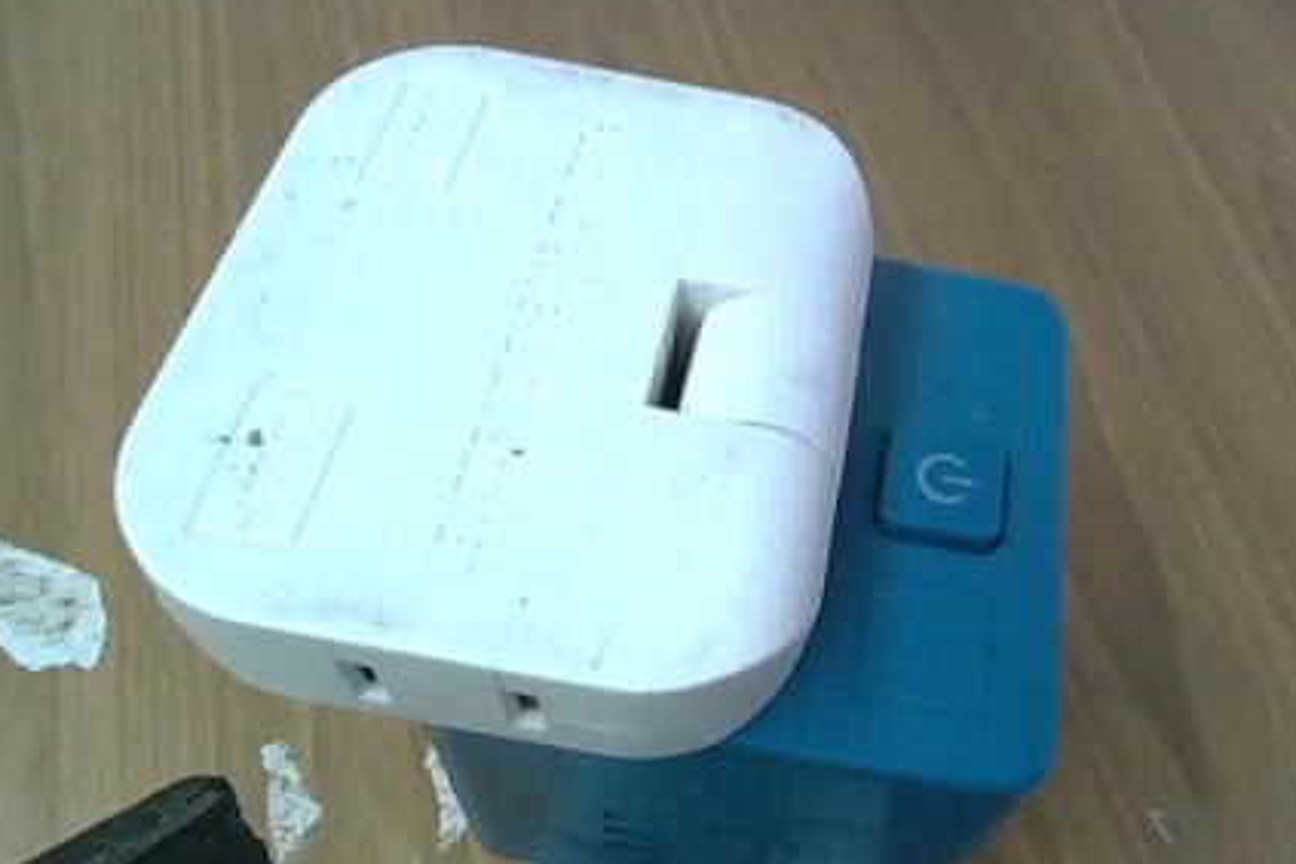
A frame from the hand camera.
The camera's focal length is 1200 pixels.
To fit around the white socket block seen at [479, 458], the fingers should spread 56 millimeters.
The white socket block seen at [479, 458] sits 96 millimeters from the camera.
